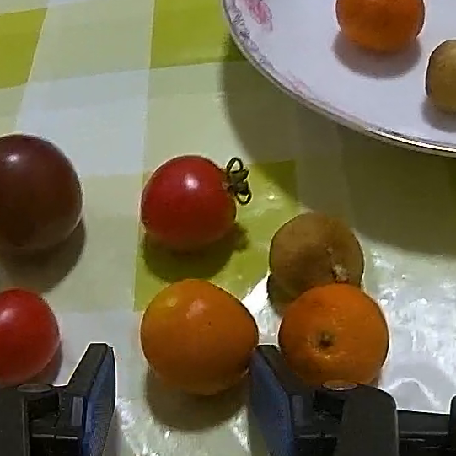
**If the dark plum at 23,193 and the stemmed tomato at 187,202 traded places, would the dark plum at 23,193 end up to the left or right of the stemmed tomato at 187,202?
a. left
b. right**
b

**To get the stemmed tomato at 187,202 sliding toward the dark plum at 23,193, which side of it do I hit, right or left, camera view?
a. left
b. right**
b

